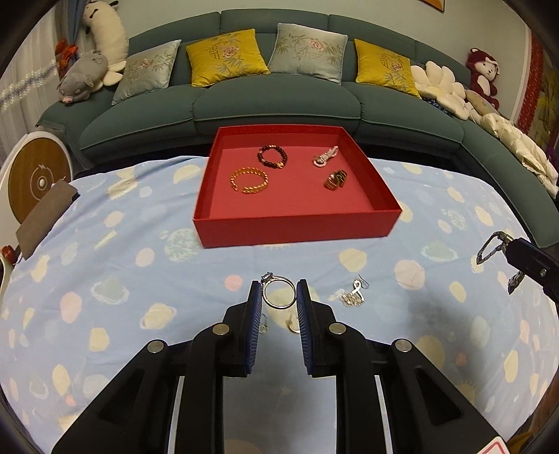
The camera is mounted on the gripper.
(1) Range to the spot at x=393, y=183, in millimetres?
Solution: 346
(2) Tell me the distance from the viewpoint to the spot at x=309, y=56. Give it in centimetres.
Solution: 87.0
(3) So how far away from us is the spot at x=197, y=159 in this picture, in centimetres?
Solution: 37.2
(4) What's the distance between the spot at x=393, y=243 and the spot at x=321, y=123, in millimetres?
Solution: 716
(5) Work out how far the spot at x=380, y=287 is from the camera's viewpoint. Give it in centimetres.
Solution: 22.1
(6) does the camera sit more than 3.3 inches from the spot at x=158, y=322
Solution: yes
